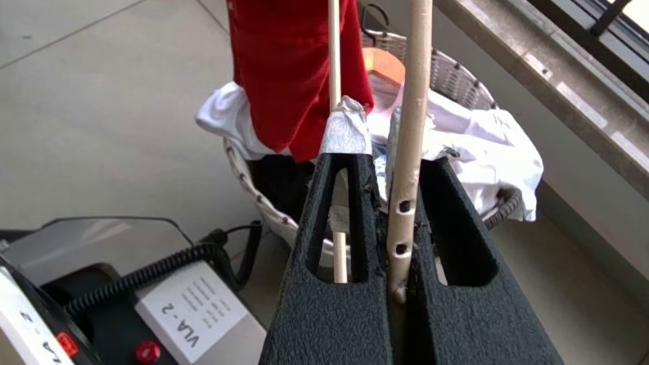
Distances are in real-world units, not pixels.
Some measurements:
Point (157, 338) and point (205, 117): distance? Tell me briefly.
Straight-line distance, point (157, 338) to point (205, 117): 0.269 meters.

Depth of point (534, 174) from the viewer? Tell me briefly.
Point (534, 174) has a depth from the camera of 0.666 meters.

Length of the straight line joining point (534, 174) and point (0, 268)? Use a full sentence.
Taking depth into account, point (534, 174) and point (0, 268) are 0.574 meters apart.

